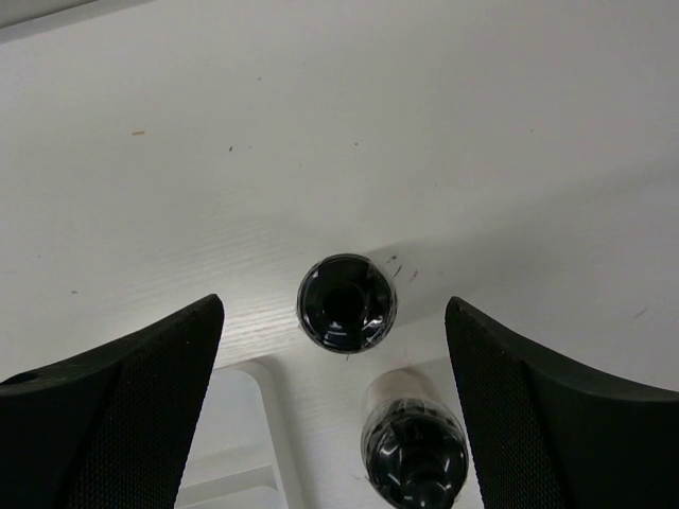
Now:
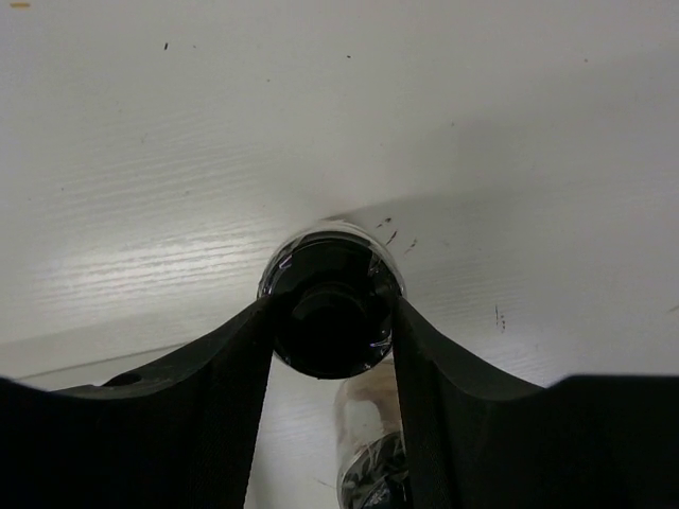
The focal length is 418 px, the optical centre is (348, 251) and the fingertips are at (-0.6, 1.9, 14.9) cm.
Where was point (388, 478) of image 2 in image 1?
[392, 424]
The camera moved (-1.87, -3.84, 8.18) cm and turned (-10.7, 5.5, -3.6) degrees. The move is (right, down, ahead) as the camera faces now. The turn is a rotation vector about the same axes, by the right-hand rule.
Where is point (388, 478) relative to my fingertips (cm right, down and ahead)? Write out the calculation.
Same point in image 1: (392, 424)
Lens distortion: small
Corrected for the turn = (392, 424) rotated by (10.7, -5.5, 3.6) degrees = (342, 339)
Disparity in y = 339 − 478 = -139 px
Pixels from centre = 339 − 251 = 88 px
Depth = (focal length × move down − pixels from centre × move ahead) ÷ disparity = (418 × (-3.84) − 88 × 8.18) ÷ (-139) = (-1605.12 − 719.84) ÷ (-139) = -2324.96 ÷ (-139) = 16.7 cm
Right of the camera = (x − centre x) × depth ÷ focal length = (388 − 348) × 16.7 ÷ 418 = 1.6 cm
Down from the camera = (y − centre y) × depth ÷ focal length = (478 − 251) × 16.7 ÷ 418 = 9.1 cm
From the fingertips = (right, down, depth) − fingertips = (1.6, 9.1, 16.7) − (-0.6, 1.9, 14.9) = (2.2, 7.2, 1.8) cm
Between the fingers? no
